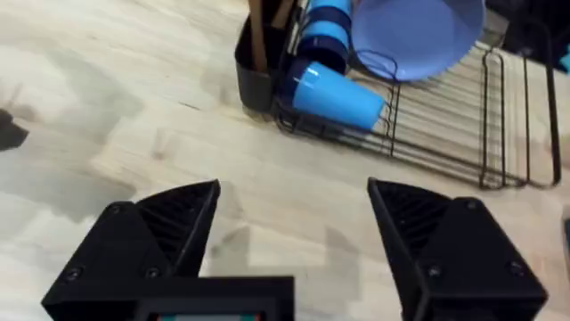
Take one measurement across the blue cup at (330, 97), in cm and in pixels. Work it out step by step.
Physical size ≈ 5.8 cm
Endpoints: (324, 117), (339, 74)
Apparent size = √((339 - 324)² + (117 - 74)²) = 46 px
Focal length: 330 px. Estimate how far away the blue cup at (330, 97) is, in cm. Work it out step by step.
Depth = focal length · physical size / apparent size = 330 · 5.8 / 46 = 41.6 cm
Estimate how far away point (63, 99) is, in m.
0.44
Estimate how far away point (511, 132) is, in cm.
56.5
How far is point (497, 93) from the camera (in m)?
0.59
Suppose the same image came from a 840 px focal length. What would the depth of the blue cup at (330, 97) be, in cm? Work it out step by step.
Depth = focal length · physical size / apparent size = 840 · 5.8 / 46 = 105.9 cm
